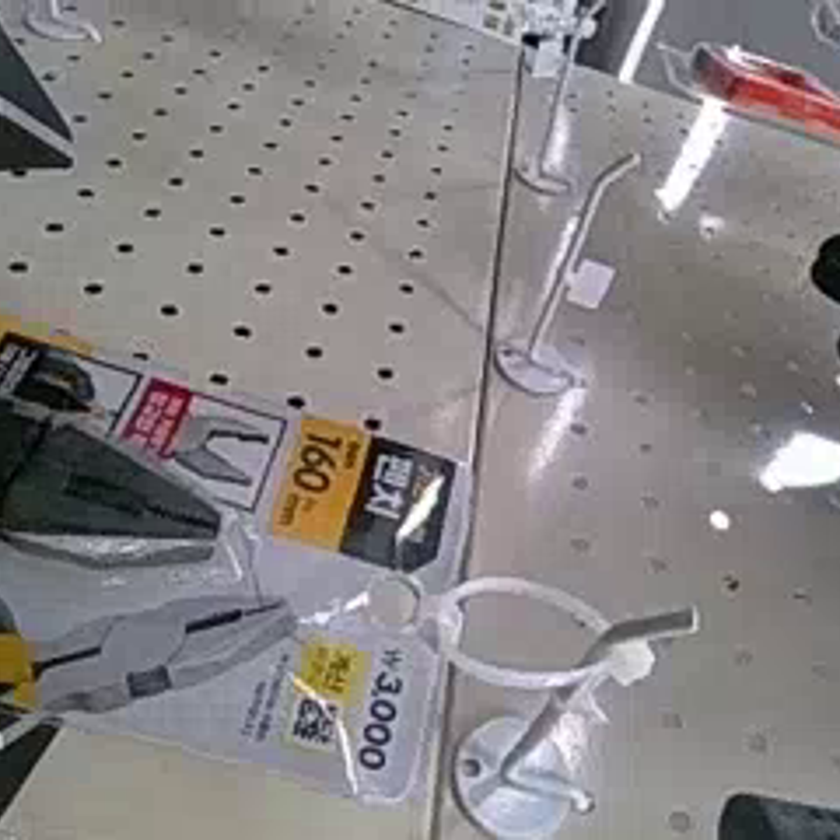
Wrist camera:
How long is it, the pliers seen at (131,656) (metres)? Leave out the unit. 0.042
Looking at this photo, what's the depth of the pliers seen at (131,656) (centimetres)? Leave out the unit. 12.4
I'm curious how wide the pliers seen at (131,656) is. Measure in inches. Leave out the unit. 0.5
